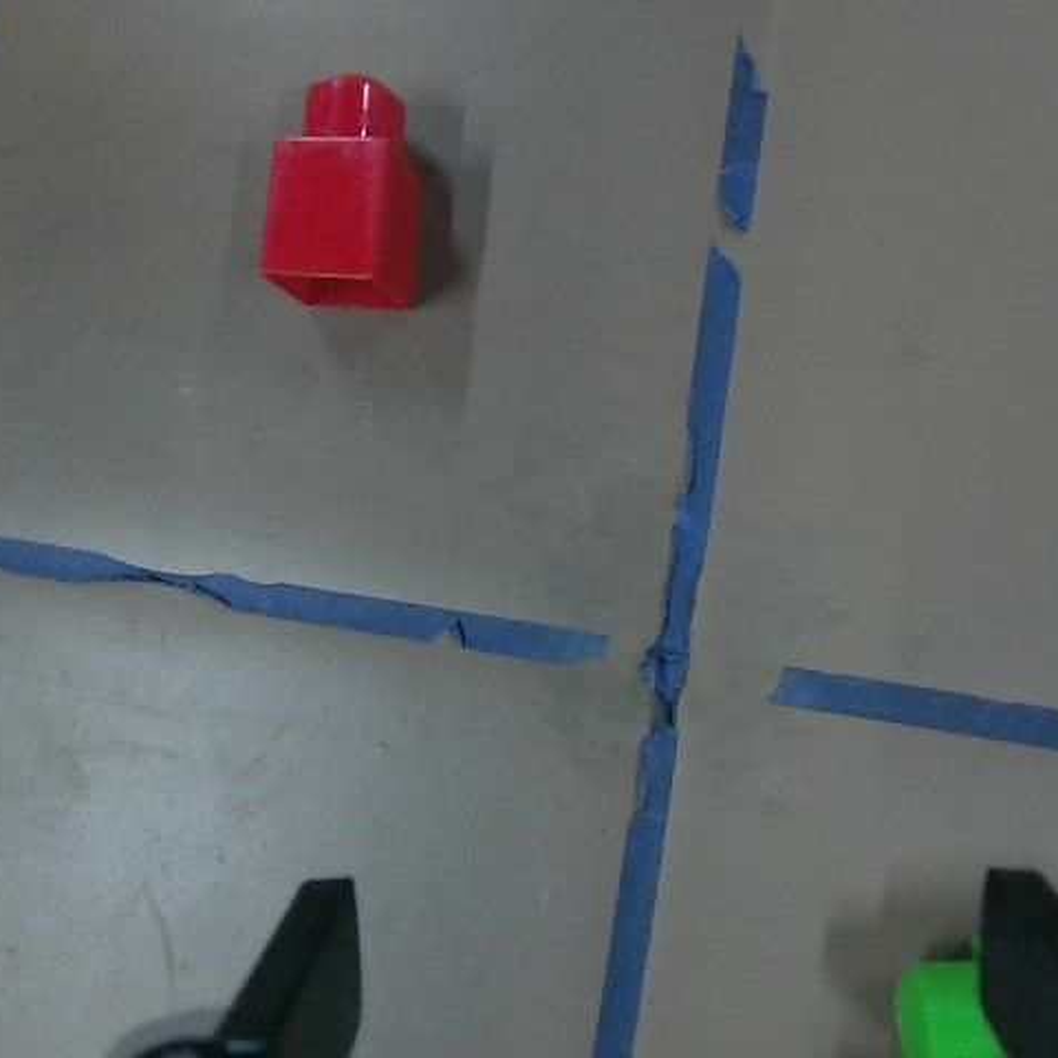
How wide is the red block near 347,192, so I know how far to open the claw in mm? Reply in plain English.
40 millimetres wide.

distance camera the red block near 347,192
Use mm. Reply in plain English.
260 millimetres or so.

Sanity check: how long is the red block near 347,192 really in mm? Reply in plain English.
Best guess, 60 millimetres.

